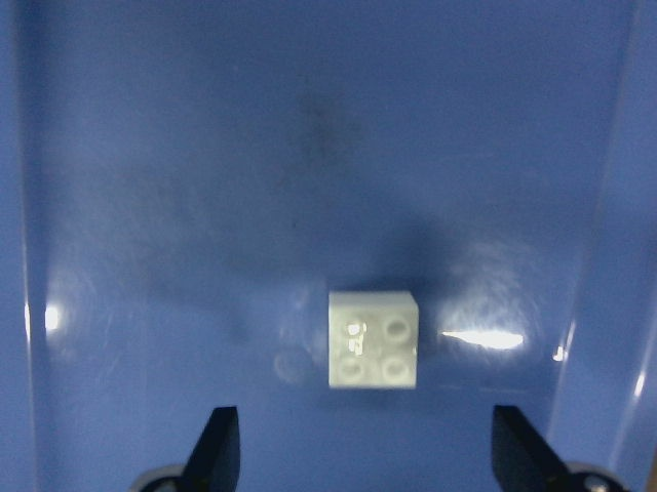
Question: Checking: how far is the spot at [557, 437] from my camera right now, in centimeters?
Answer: 21.0 cm

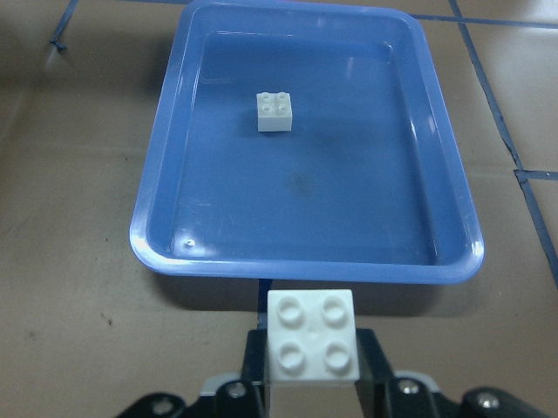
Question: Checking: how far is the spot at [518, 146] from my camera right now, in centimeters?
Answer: 40.4 cm

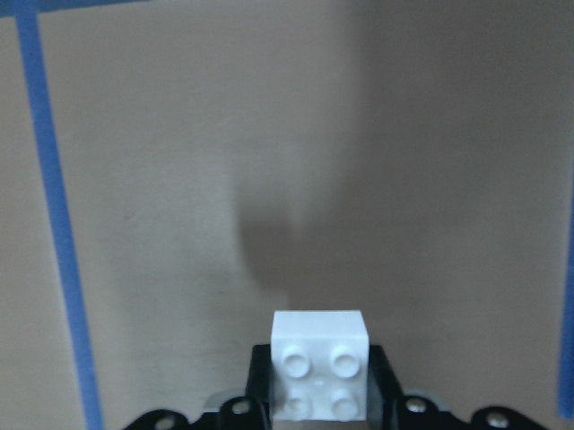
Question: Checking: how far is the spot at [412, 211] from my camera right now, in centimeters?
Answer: 19.1 cm

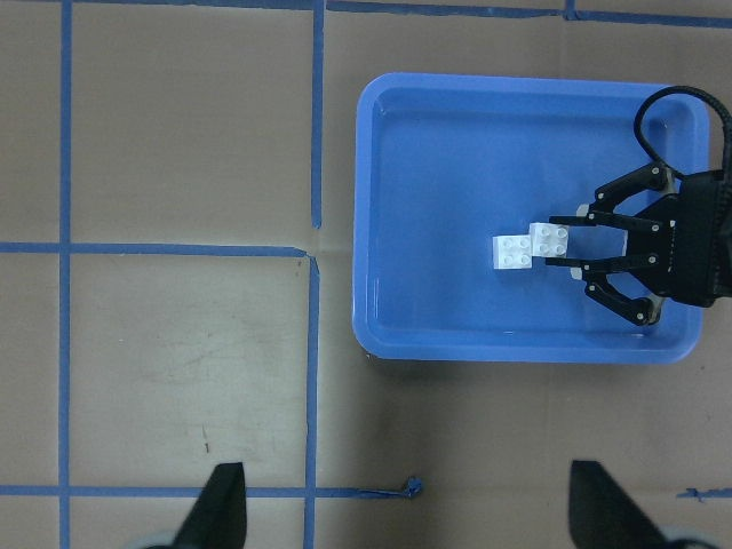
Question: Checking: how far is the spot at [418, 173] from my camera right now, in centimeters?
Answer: 52.2 cm

